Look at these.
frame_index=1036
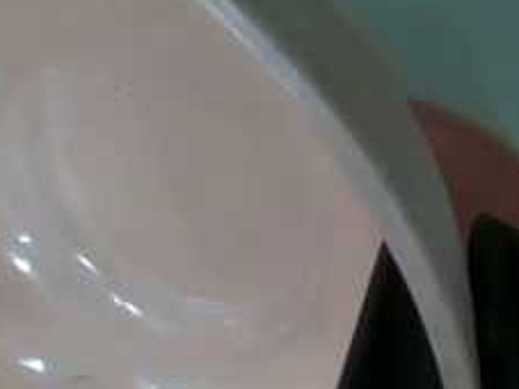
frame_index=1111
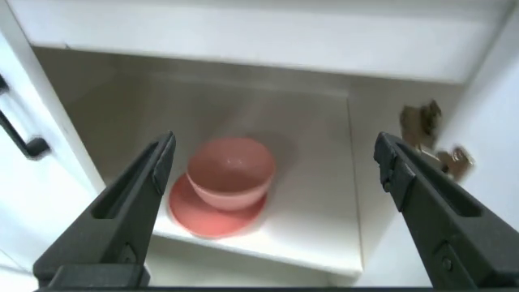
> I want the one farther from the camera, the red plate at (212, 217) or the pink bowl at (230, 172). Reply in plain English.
Of the two, the red plate at (212, 217) and the pink bowl at (230, 172), the farther is the pink bowl.
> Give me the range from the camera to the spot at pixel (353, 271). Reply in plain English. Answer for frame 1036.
From the lens, the spot at pixel (353, 271) is about 14 cm away.
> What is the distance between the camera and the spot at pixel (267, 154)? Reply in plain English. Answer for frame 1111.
The z-distance from the camera to the spot at pixel (267, 154) is 44 cm.
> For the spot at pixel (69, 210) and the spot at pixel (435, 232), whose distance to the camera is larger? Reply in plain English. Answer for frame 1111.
Of the spot at pixel (69, 210) and the spot at pixel (435, 232), the more remote from the camera is the spot at pixel (69, 210).
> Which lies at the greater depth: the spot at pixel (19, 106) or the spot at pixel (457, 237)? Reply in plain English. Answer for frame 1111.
Between the spot at pixel (19, 106) and the spot at pixel (457, 237), the object deeper in the scene is the spot at pixel (19, 106).
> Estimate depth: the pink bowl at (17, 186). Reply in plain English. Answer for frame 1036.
The pink bowl at (17, 186) has a depth from the camera of 18 cm.
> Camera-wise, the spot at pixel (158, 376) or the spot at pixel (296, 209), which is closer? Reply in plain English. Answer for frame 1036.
Between the spot at pixel (158, 376) and the spot at pixel (296, 209), the one more in the foreground is the spot at pixel (296, 209).
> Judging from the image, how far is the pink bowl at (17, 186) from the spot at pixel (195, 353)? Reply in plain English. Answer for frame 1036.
Straight-line distance, the pink bowl at (17, 186) to the spot at pixel (195, 353): 5 cm.
